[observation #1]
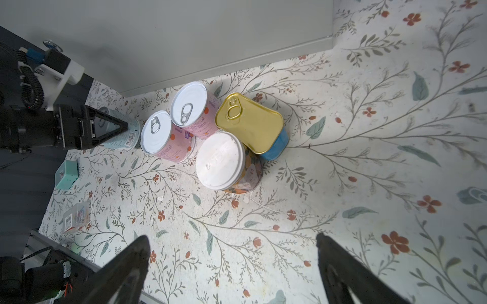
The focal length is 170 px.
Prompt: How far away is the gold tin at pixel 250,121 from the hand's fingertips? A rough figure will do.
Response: 16 centimeters

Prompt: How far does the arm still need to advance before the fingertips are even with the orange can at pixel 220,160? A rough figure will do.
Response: 11 centimeters

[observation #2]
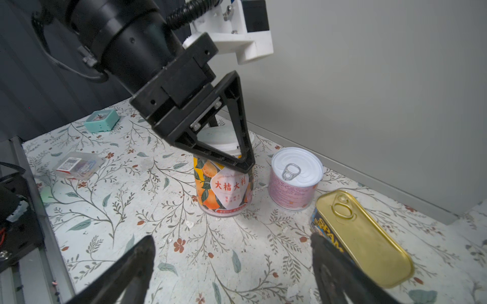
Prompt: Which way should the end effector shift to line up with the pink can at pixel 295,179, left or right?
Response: right

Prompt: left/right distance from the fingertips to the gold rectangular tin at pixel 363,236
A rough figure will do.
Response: right 15 centimeters

